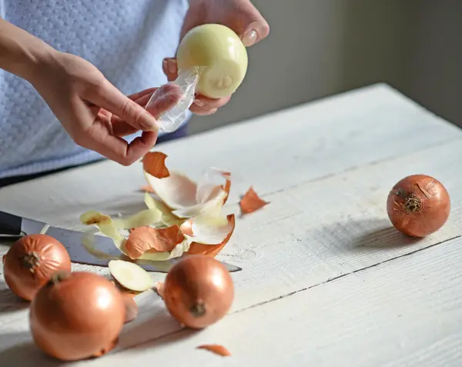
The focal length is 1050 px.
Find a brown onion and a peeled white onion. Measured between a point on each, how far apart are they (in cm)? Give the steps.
Brown onion: at (77, 315), depth ≈ 84.4 cm
Peeled white onion: at (214, 59), depth ≈ 100.7 cm
Gap across the image ≈ 25.0 cm
Depth gap = 100.7 - 84.4 = 16.3 cm
Distance = √(gap across the image² + depth gap²) = √(25.0² + 16.3²) = 29.8 cm
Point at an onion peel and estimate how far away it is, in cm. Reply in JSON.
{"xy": [190, 191], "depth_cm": 108.9}
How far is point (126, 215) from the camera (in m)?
1.07
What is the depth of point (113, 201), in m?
1.09
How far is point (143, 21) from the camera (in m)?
1.16
